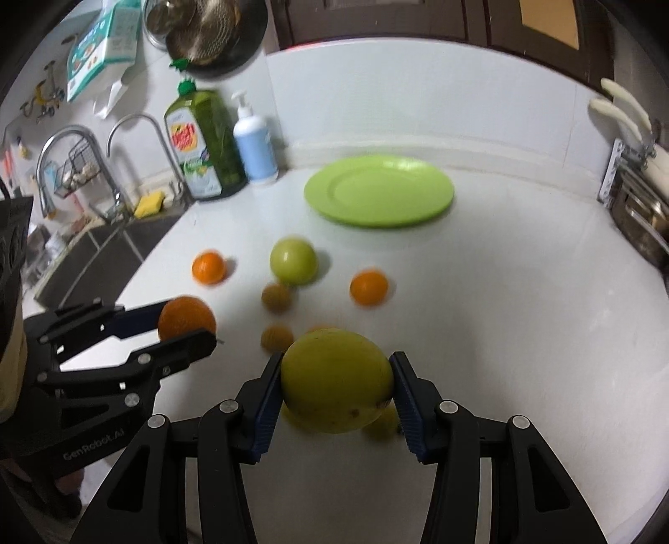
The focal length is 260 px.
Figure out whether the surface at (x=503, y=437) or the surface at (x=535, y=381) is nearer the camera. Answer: It's the surface at (x=503, y=437).
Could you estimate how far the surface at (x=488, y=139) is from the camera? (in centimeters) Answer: Around 36.2 centimeters.
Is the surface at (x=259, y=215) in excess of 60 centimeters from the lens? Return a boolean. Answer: False
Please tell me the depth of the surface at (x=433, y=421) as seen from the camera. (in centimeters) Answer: It's 7.0 centimeters away.
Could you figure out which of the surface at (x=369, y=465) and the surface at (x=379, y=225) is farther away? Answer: Probably the surface at (x=379, y=225).
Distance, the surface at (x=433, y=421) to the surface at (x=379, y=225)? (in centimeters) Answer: 27.2 centimeters
